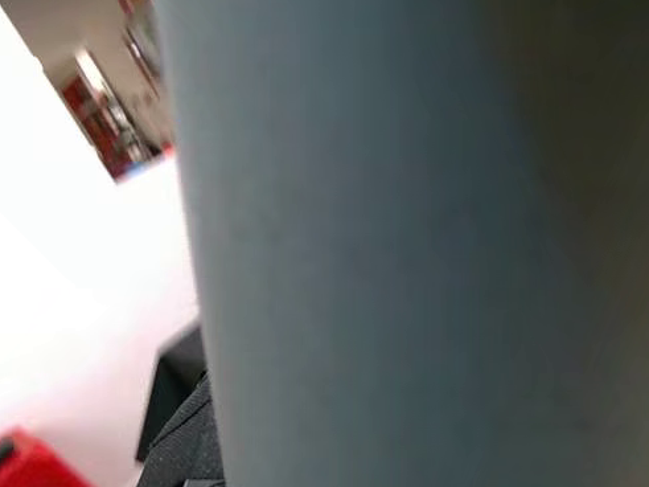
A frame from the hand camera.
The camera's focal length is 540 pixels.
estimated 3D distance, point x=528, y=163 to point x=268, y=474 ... 1.7 inches.
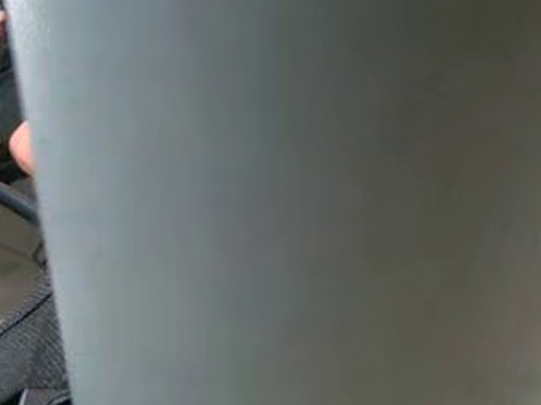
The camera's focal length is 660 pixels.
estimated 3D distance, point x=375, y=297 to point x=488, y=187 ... 0.5 inches.
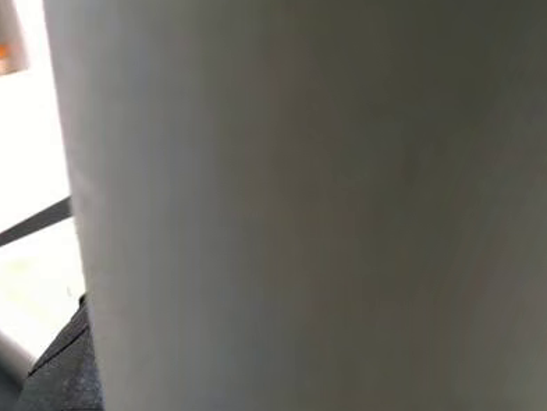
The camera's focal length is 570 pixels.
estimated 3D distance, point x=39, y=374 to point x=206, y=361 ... 1.3 inches.
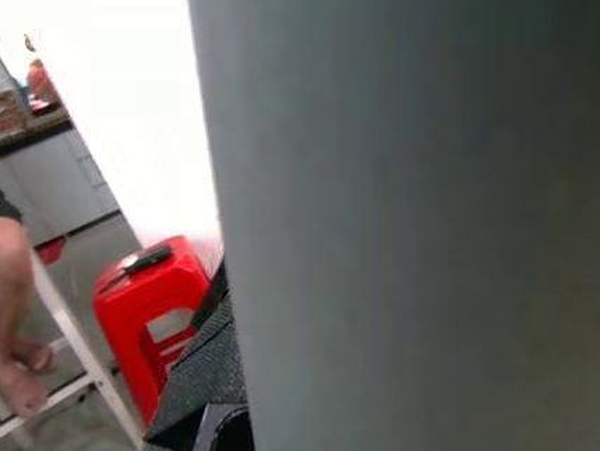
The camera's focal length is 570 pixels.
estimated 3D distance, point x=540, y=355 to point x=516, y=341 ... 0.1 inches.
